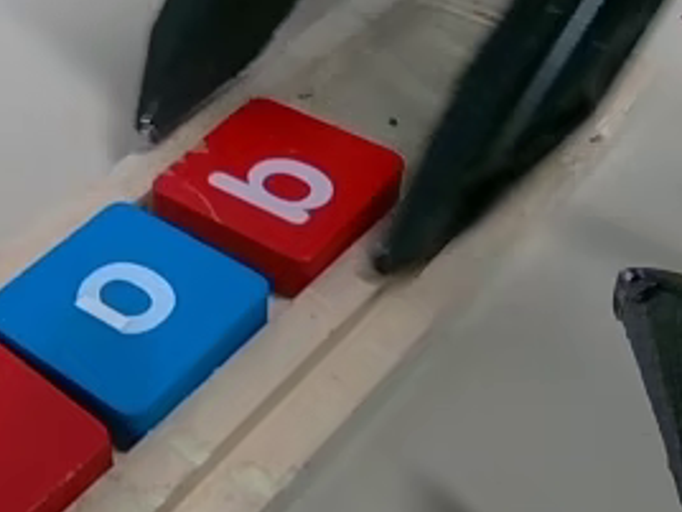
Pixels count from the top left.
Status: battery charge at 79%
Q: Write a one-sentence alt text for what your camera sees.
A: Red and blue tiles, two showing white letters, sit in a row in a pale wooden holder with dark gripper fingers close by.
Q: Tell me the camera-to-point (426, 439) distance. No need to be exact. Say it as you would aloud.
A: fourteen centimetres
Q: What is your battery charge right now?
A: My battery charge is at 79%.
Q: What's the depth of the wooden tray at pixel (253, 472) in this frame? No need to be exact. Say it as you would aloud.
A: thirteen centimetres
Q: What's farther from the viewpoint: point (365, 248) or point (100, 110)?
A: point (100, 110)
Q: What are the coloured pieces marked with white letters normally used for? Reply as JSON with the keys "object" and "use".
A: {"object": "letter tiles", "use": "learning letters and spelling words"}
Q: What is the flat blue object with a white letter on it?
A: A blue letter tile
